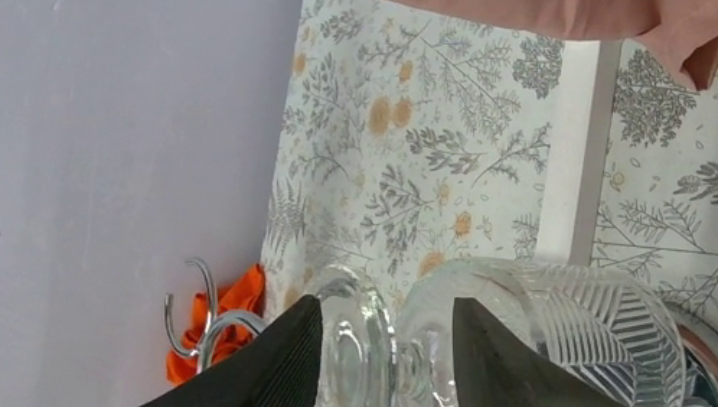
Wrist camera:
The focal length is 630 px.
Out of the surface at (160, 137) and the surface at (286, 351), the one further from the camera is the surface at (160, 137).
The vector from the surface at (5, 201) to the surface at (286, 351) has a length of 75.0 centimeters.
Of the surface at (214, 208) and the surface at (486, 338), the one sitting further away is the surface at (214, 208).
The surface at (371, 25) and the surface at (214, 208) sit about 34.7 centimeters from each other.
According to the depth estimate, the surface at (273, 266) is 80.5 centimeters from the camera.
